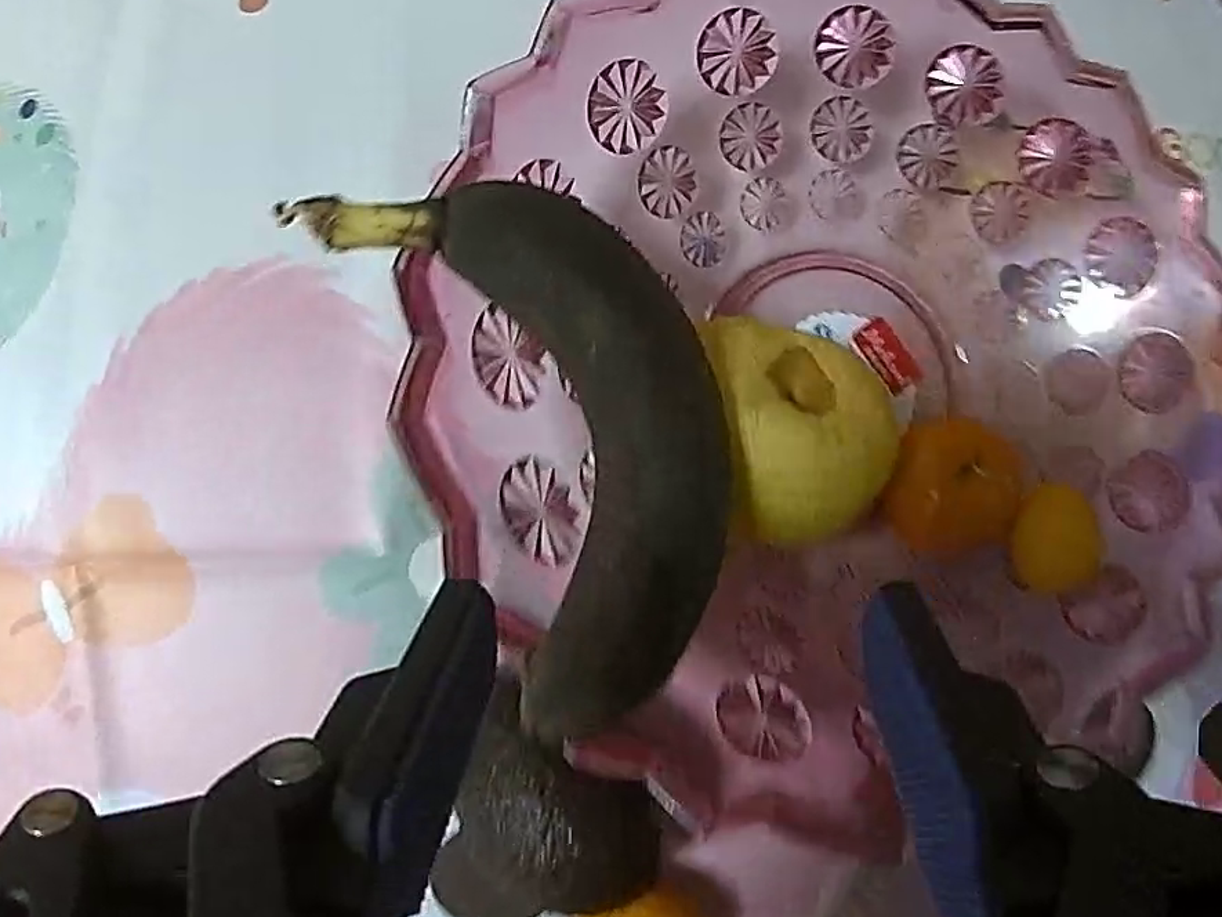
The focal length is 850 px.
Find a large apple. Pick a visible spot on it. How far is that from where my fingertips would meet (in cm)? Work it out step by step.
Where the fingertips would meet: at (666, 611), depth ≈ 13.1 cm
Large apple: at (813, 427), depth ≈ 21.4 cm
Forward = object depth − fingertip depth = 21.4 − 13.1 = 8.3 cm
Right of the fingertips ≈ 3.7 cm
Down from the fingertips ≈ -2.5 cm
Straight-line distance = √(forward² + right² + down²) = √(8.3² + 3.7² + (-2.5)²) = 9.4 cm
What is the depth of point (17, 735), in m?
0.211
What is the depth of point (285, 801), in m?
0.070
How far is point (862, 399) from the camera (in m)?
0.224
